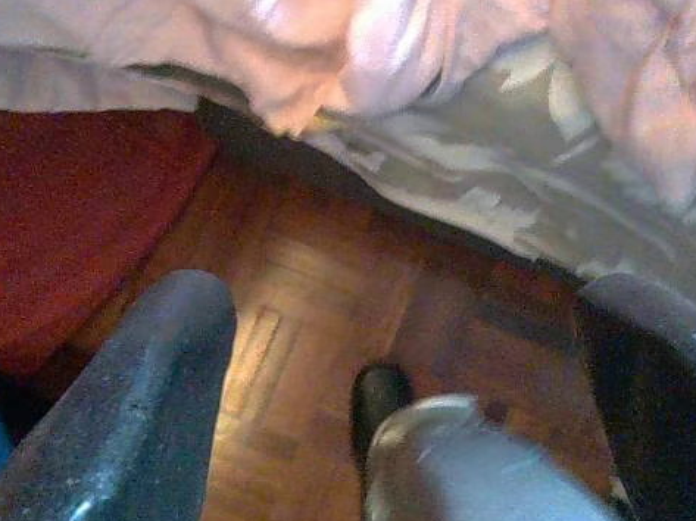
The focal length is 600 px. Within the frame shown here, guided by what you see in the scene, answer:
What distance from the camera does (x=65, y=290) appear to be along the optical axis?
550mm

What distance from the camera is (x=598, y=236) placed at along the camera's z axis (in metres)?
0.386

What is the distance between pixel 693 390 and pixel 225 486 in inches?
26.05

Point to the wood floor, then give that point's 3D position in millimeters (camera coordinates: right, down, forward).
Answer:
(318, 343), at (-35, 95, 673)

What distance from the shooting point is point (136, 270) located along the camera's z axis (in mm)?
638

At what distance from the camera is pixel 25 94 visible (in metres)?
0.348

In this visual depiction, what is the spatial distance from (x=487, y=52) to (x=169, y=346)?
8.67 inches

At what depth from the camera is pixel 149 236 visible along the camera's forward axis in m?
0.593

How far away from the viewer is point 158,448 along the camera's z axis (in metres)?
0.065

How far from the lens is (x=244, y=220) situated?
2.280 ft

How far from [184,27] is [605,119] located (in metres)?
0.200

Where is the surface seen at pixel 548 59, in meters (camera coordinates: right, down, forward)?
(0.088, -0.089, 0.258)

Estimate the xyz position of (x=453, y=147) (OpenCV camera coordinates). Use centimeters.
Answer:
(6.2, -6.6, 34.6)

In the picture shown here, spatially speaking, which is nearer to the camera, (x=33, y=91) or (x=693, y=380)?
(x=693, y=380)

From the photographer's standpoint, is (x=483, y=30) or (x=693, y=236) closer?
(x=483, y=30)

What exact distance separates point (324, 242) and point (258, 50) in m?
0.415

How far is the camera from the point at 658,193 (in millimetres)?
269

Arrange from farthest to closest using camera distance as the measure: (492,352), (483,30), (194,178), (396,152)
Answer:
(492,352)
(194,178)
(396,152)
(483,30)
